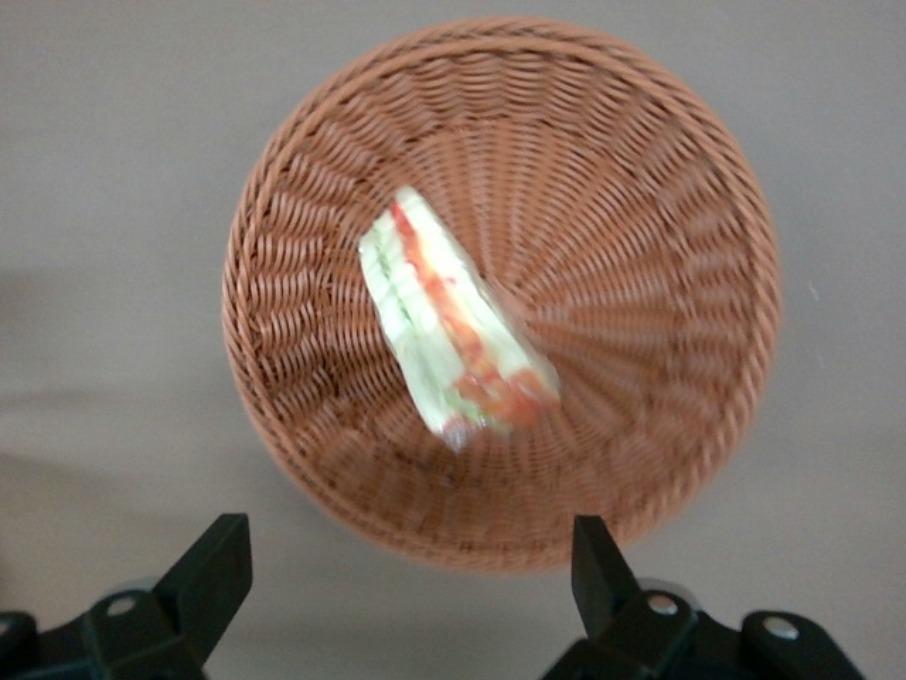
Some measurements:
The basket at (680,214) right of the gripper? yes
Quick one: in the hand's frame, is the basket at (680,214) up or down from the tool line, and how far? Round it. You'd move 10 centimeters up.
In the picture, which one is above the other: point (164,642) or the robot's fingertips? The robot's fingertips appear above point (164,642) in the picture.
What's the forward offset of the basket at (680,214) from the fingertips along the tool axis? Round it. About 16 centimeters, forward only.
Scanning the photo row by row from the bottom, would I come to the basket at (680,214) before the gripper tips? No.
